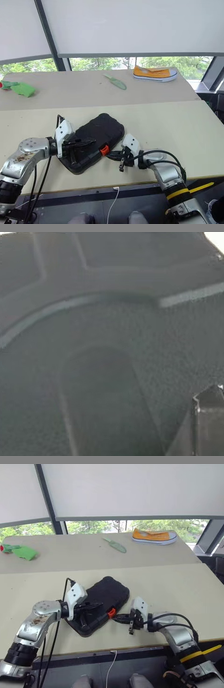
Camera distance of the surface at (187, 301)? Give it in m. Estimated at 0.133 m.
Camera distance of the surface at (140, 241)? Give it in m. Estimated at 0.166 m.
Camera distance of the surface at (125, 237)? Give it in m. Estimated at 0.170 m.
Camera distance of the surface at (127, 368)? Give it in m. Estimated at 0.115 m.
